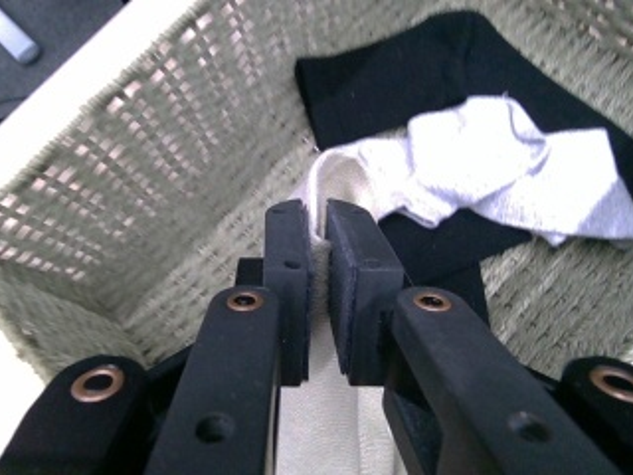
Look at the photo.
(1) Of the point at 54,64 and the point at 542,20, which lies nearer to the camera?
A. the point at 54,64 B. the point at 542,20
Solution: B
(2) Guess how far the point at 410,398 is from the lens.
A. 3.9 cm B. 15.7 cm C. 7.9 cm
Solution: C
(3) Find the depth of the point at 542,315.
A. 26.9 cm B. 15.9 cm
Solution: A
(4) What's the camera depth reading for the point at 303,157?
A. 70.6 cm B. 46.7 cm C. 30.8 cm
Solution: C
